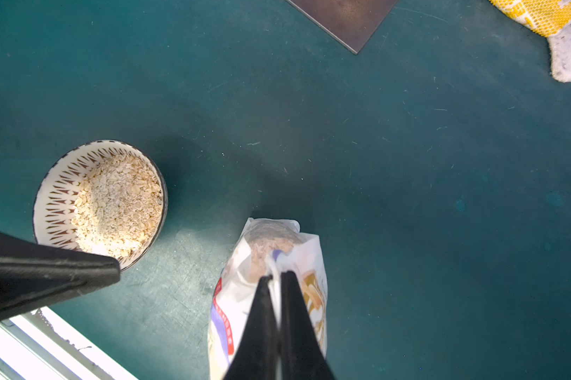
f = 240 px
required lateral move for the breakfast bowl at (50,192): left
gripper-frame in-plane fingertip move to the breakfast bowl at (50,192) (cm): 20.2 left; 3.4 down
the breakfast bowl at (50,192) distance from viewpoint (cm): 21.8
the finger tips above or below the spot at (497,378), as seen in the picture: above
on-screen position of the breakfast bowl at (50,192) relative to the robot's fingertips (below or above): above
